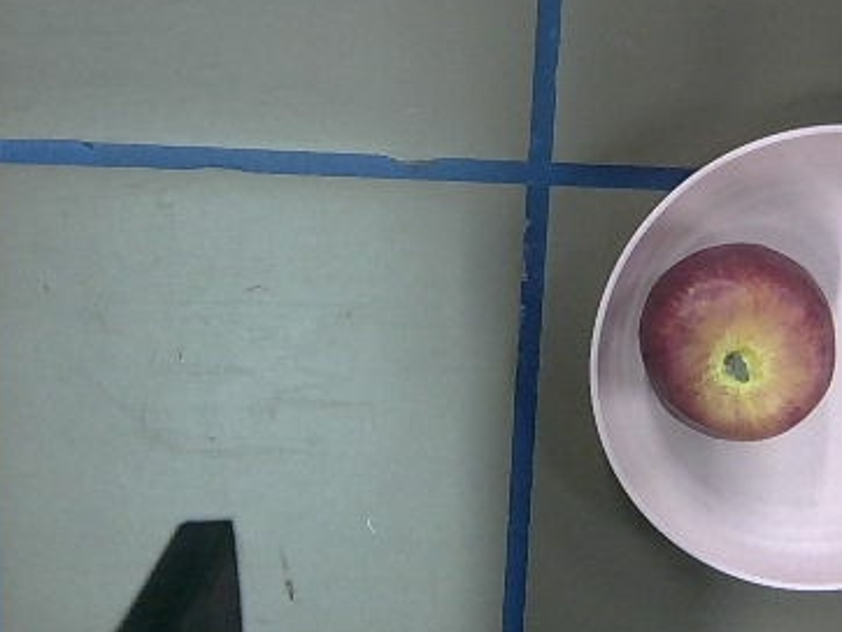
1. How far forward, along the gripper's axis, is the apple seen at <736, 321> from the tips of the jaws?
238 millimeters
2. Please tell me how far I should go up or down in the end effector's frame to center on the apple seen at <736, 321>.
24 millimeters down
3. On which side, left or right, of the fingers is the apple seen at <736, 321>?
right
